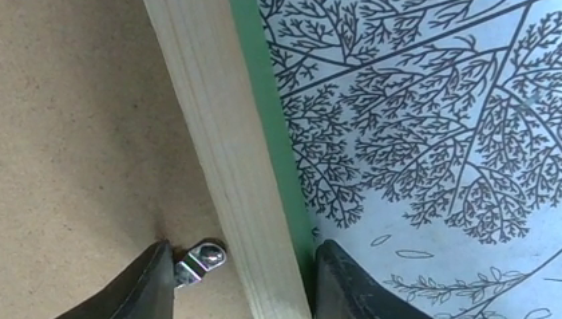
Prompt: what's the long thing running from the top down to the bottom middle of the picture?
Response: a pale wooden strip with a green edge

Prompt: How far does the point at (439, 263) lie from the point of view of this shot (mm)? Digits only.
Response: 152

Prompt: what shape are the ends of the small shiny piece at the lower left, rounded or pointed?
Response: rounded

Prompt: Give the depth of the metal clip near (200, 256) relative to the camera. I need it in mm. Digits only.
Response: 159

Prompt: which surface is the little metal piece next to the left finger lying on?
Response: the brown board

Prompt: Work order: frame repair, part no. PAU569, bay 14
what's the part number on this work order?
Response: PAU569

